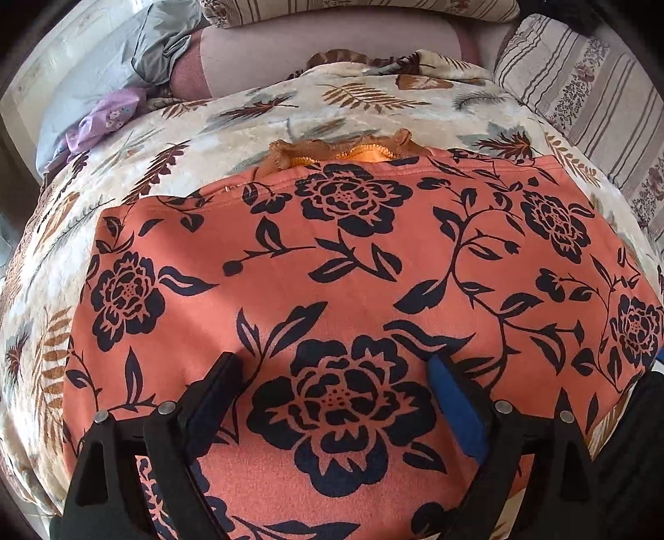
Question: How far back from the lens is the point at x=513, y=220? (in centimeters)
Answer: Maybe 14.4cm.

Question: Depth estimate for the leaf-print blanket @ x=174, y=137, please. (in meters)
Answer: Roughly 0.300m from the viewpoint.

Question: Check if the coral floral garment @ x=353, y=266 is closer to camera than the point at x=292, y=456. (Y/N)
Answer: N

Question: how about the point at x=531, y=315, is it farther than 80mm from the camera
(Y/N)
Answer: Y

